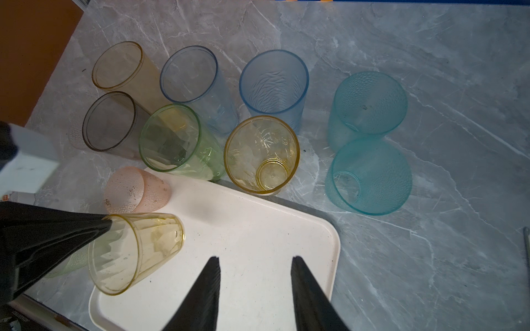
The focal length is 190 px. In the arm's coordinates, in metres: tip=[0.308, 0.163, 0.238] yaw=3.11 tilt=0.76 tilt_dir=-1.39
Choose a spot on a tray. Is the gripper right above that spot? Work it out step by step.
Tray: pixel (240, 228)
Going straight down, the gripper lands at: (283, 231)
Gap right in the picture ≈ -0.073 m
Gap up in the picture ≈ 0.006 m
Picture right, in the arm's axes = (cos(yaw), sin(yaw)) = (cos(3.11), sin(3.11)) = (-1.000, 0.032)
Picture up, in the arm's axes = (-sin(yaw), cos(yaw)) = (-0.032, -1.000)
Move = gap right · picture right + gap up · picture up = -0.073 · (-1.000, 0.032) + 0.006 · (-0.032, -1.000) = (0.073, -0.008) m
Target = tip + move = (0.308, 0.163) + (0.073, -0.008) = (0.381, 0.155) m
Length of the move = √(0.073² + (-0.008)²) = 0.073 m
Lined up (within 0.02 m)? 0.073 ≥ 0.02, so no
